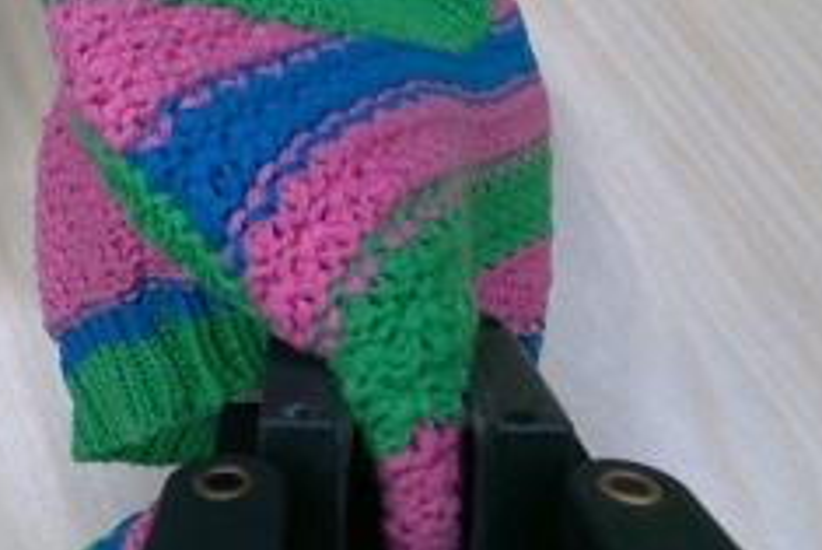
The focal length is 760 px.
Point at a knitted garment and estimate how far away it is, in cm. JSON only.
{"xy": [295, 148], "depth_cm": 8.8}
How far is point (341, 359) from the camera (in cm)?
8.4
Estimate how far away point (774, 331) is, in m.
0.190
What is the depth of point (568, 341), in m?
0.194
